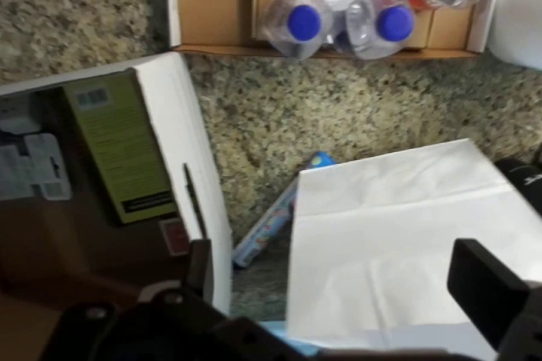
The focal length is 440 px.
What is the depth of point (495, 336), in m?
0.133
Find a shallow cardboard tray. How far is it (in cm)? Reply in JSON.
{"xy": [219, 27], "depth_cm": 58.2}
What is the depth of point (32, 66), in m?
0.602
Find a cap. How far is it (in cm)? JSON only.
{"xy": [304, 23], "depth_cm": 39.2}
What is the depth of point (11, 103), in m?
0.585
